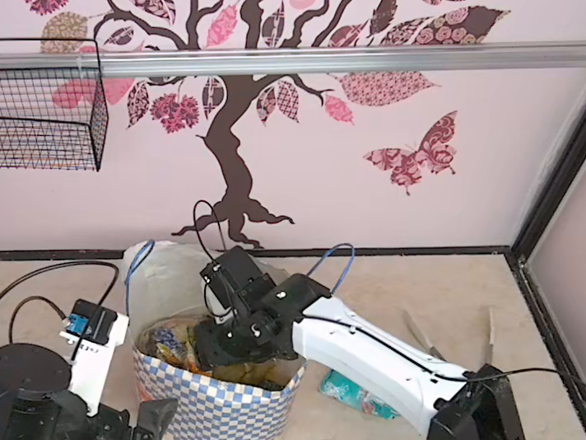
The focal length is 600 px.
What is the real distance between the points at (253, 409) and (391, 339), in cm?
23.0
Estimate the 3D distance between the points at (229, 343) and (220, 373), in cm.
7.7
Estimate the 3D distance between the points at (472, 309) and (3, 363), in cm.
97.3
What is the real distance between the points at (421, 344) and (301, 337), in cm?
52.2
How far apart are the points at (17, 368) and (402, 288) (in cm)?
92.9
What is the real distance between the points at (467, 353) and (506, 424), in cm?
54.2
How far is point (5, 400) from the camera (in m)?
0.389
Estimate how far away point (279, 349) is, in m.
0.682
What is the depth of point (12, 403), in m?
0.396
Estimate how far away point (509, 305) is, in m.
1.156
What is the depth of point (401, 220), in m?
1.222
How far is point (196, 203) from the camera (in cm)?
75.8
